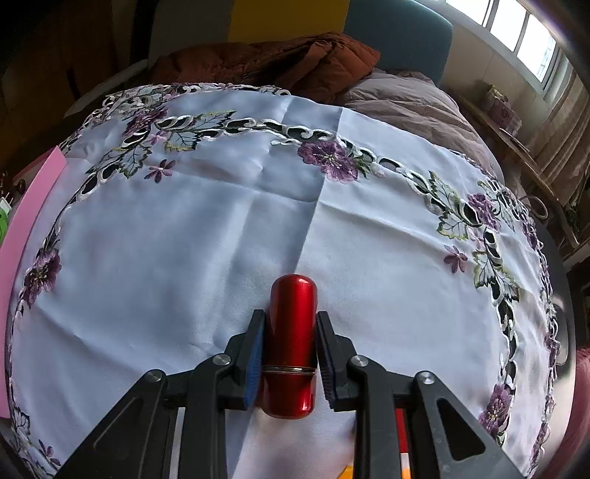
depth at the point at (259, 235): 14 cm
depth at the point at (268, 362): 10 cm
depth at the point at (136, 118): 20 cm
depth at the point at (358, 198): 17 cm
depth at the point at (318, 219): 15 cm
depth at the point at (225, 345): 11 cm
